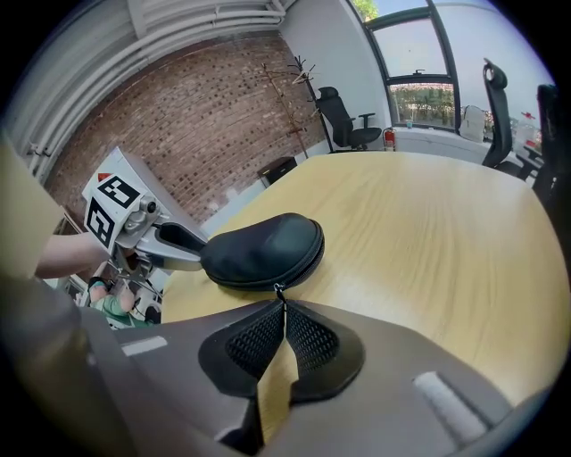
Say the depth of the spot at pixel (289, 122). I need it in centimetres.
around 172.3 centimeters

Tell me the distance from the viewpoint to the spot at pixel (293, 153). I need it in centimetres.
around 197.1 centimeters

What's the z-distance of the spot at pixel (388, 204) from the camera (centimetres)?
around 16.7 centimeters

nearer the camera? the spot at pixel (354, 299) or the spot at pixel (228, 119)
the spot at pixel (354, 299)

